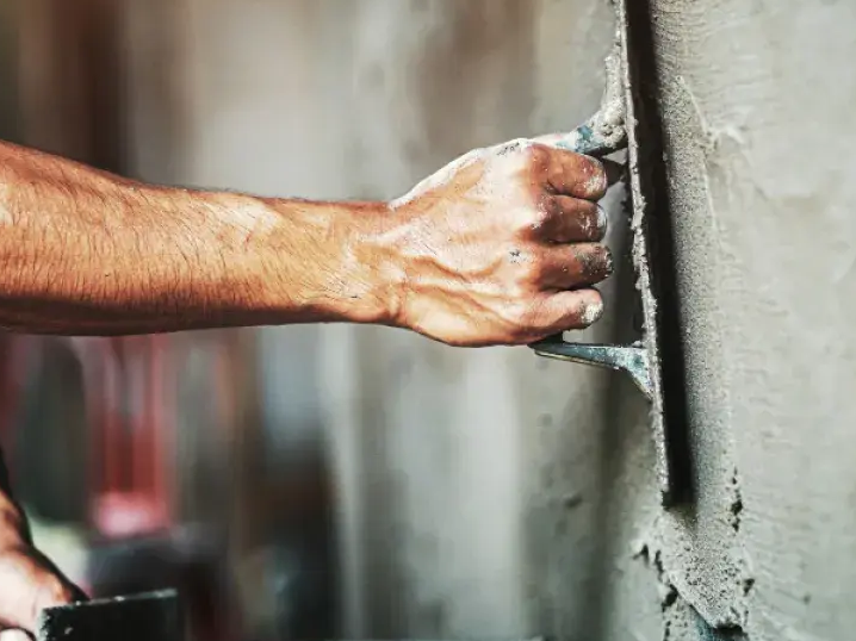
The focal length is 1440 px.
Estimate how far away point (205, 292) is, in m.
0.73
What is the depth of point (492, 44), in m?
1.03
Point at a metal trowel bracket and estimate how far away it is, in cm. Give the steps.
Pixel: (603, 358)
Endpoints: (534, 343), (651, 375)
Size in pixels = sqrt((651 - 534)^2 + (375 - 343)^2) = 121 px
Physical size: about 5.9 cm
Distance = focal length * physical size / size in pixels = 1440 * 5.9 / 121 = 70.2 cm
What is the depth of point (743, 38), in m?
0.63
